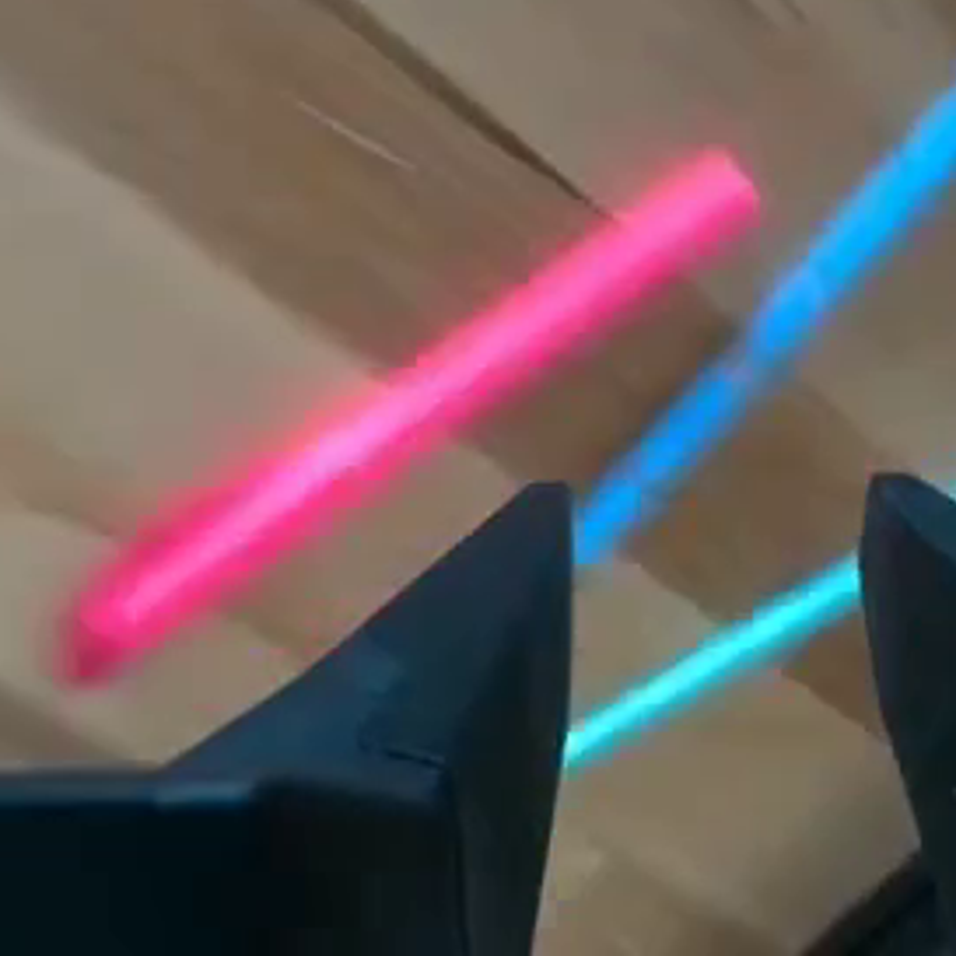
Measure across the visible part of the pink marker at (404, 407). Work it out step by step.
True size ≈ 14.6 cm
Edges: (67, 643), (739, 173)
Size in the image = √((739 − 67)² + (643 − 173)²) = 820 px
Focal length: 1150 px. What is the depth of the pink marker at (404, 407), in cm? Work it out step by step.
Distance from the camera = focal length × true size ÷ size in the image = 1150 × 14.6 ÷ 820 = 20.5 cm
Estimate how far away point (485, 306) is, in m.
0.190
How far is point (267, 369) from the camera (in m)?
0.190
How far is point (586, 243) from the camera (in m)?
0.188
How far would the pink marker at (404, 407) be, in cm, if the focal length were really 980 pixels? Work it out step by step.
Distance from the camera = focal length × true size ÷ size in the image = 980 × 14.6 ÷ 820 = 17.4 cm
